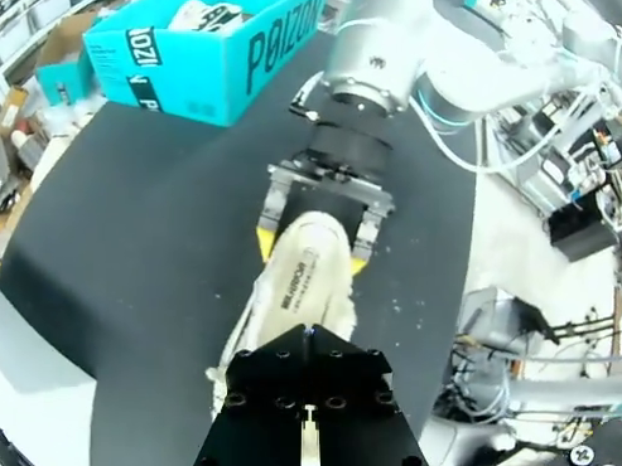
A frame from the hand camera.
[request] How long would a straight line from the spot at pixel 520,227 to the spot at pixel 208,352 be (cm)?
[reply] 208.6 cm
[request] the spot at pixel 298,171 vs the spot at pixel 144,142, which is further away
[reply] The spot at pixel 144,142
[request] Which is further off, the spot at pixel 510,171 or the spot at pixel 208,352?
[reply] The spot at pixel 510,171
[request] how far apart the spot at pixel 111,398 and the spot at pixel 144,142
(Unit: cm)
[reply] 34.7 cm
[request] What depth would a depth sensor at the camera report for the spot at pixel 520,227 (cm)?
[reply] 151.8 cm
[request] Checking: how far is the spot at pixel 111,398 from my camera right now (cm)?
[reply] 19.6 cm
